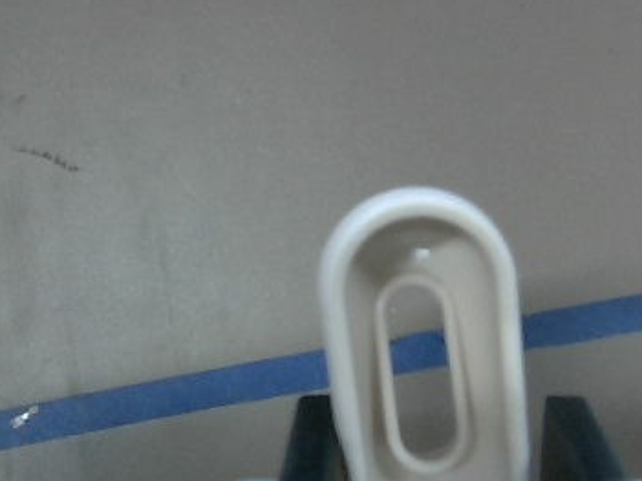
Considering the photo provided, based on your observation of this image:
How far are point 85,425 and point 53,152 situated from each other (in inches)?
2.84

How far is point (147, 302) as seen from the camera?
0.737 ft

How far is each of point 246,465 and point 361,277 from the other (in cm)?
9.2

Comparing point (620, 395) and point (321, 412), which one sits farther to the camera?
point (620, 395)

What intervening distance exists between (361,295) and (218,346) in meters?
0.085

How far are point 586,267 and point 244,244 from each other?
0.091m

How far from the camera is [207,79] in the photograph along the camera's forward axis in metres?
0.233

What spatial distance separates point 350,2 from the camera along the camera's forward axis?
23.5 centimetres

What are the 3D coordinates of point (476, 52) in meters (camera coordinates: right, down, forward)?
(0.043, -0.052, 0.231)

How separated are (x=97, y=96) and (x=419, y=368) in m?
0.113

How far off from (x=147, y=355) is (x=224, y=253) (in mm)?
33

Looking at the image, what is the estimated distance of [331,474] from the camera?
0.126 metres

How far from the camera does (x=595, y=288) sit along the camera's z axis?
0.726 feet

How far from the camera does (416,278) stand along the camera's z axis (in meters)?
0.158

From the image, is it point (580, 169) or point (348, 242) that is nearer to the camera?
point (348, 242)

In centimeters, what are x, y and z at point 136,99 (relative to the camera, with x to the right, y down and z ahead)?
(-4.9, -3.8, 23.2)

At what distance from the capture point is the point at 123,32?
0.771 ft

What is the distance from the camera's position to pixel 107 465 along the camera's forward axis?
21.9 cm

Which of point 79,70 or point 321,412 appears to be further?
point 79,70

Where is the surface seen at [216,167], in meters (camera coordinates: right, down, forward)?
(-0.028, -0.020, 0.229)

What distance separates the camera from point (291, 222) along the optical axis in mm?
226
